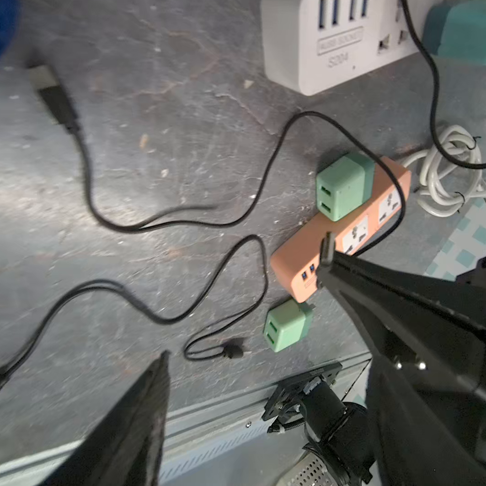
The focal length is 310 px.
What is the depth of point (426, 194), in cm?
42.4
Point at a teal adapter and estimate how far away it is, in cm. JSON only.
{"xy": [344, 183], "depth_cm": 24.8}
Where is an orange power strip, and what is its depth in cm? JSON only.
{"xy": [292, 260], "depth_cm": 26.6}
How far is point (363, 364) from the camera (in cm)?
72.7
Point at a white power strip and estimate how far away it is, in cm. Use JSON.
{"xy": [332, 15], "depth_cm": 15.2}
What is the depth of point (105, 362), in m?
0.212
